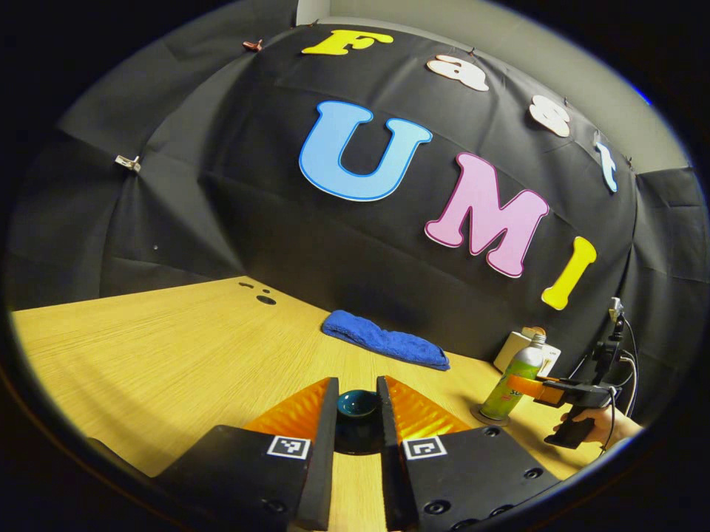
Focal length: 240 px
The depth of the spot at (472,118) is 0.560 metres.
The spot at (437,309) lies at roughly 0.635 metres from the camera.
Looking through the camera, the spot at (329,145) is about 0.573 metres away.
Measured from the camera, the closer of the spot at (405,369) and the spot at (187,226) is the spot at (405,369).
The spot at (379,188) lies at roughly 0.594 metres from the camera.
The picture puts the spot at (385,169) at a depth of 0.588 metres.
